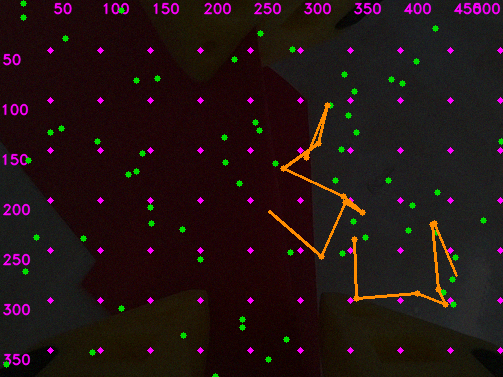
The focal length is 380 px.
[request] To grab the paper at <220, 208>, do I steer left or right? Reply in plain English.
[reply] For alignment with the paper at <220, 208>, the direction of travel is left.
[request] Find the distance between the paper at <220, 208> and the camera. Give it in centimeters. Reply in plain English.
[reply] The paper at <220, 208> sits 10.3 centimeters from the camera.
